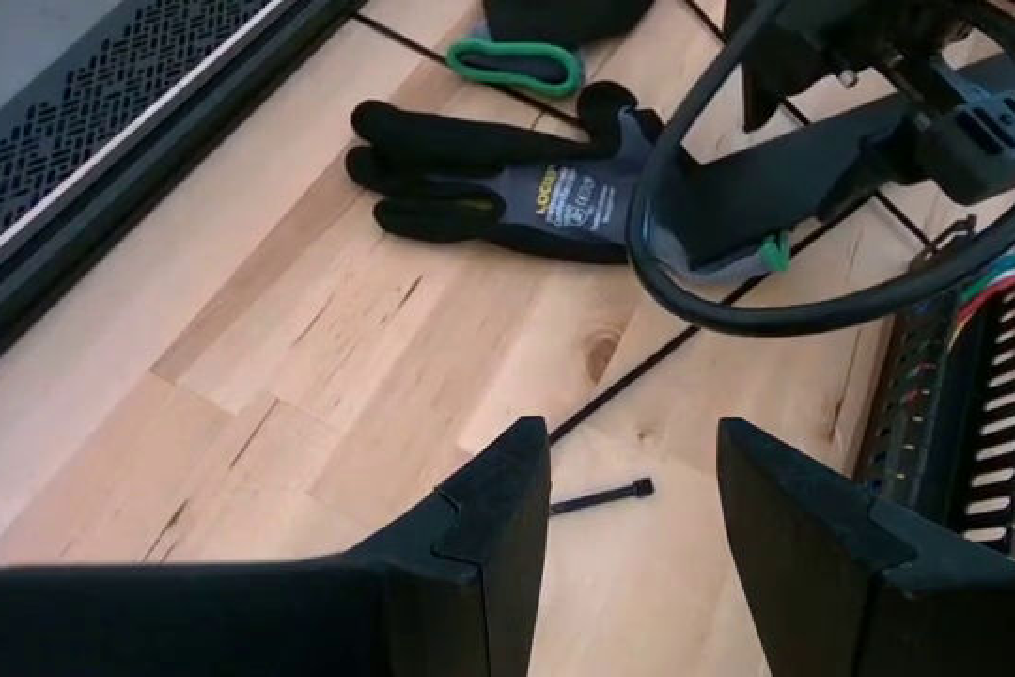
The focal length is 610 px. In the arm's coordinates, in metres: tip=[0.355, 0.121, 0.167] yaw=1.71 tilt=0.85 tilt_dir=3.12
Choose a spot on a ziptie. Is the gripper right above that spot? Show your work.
Ziptie: pixel (606, 499)
Going straight down, the gripper lands at: (539, 571)
Offset right in the picture ≈ 0.028 m
Offset up in the picture ≈ 0.030 m
Picture right, in the arm's axes = (cos(yaw), sin(yaw)) = (cos(1.71), sin(1.71)) = (-0.139, 0.990)
Picture up, in the arm's axes = (-sin(yaw), cos(yaw)) = (-0.990, -0.139)
Move = offset right * picture right + offset up * picture up = 0.028 * (-0.139, 0.990) + 0.030 * (-0.990, -0.139) = (-0.034, 0.024) m
Goal = tip + move = (0.355, 0.121) + (-0.034, 0.024) = (0.321, 0.145) m
Length of the move = sqrt((-0.034)^2 + 0.024^2) = 0.042 m
Lined up (within 0.02 m)? 0.042 >= 0.02, so no
